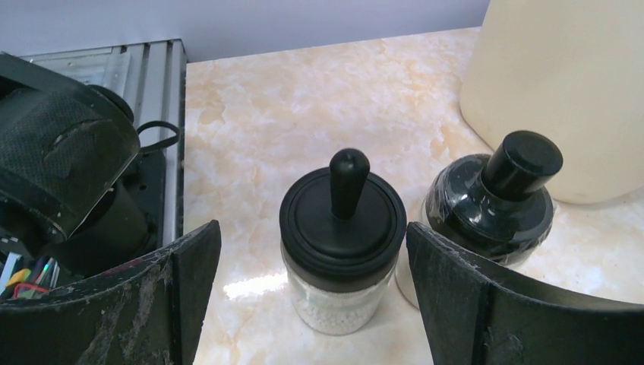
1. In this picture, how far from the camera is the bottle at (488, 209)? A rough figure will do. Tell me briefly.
15cm from the camera.
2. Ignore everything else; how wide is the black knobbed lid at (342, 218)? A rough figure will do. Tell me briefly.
6cm wide.
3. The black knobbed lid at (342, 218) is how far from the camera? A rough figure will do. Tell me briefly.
15cm, roughly.
